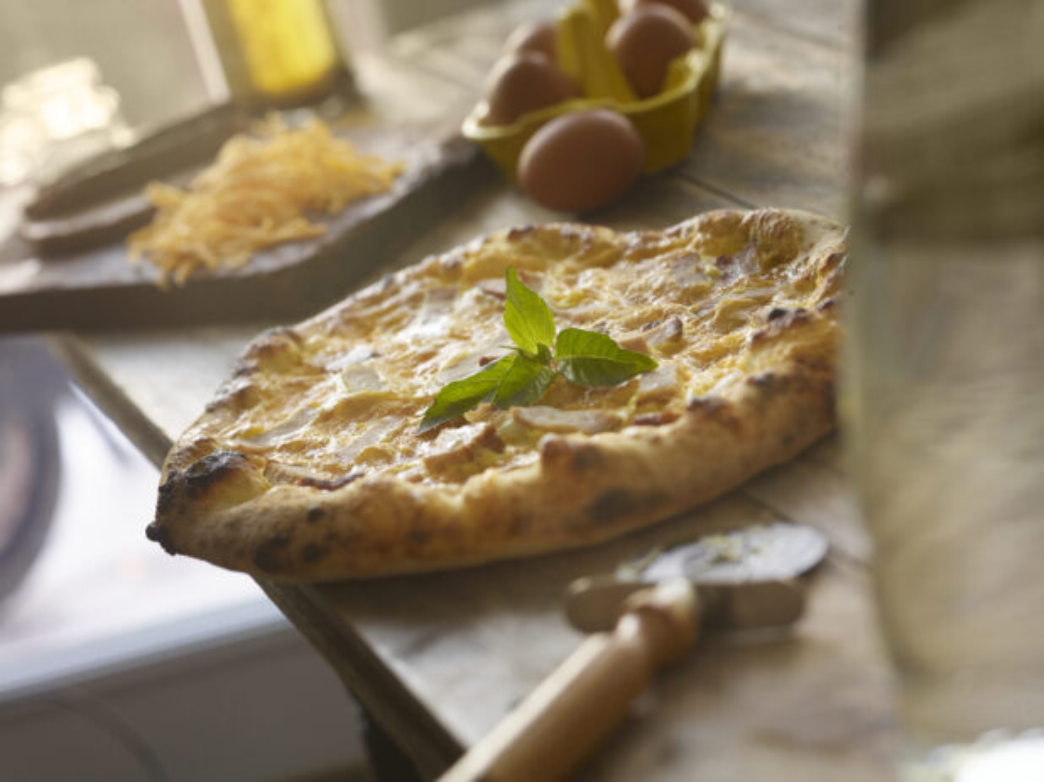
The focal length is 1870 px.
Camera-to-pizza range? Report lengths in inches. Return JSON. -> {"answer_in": 25.3}
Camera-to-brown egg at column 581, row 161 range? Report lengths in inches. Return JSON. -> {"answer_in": 33.7}
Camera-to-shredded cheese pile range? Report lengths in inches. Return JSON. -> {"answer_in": 36.5}
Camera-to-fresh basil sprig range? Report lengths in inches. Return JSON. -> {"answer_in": 26.6}
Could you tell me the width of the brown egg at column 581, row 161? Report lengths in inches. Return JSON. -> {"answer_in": 1.7}
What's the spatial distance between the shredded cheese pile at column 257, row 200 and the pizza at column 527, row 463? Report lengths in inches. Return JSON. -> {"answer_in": 13.2}
